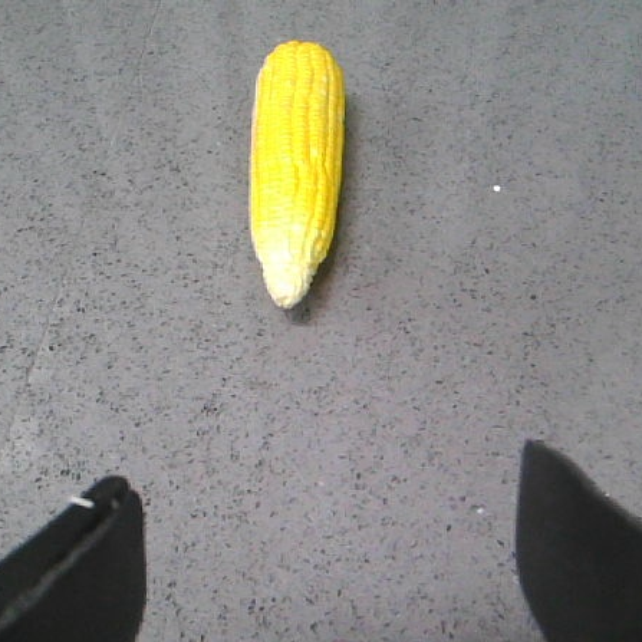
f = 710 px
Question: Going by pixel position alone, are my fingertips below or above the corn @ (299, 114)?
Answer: Below.

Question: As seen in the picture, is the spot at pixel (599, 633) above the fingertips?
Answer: No.

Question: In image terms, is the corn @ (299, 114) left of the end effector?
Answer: Yes.

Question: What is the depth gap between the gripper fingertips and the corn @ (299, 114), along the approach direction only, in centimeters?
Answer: 28.8 centimeters.

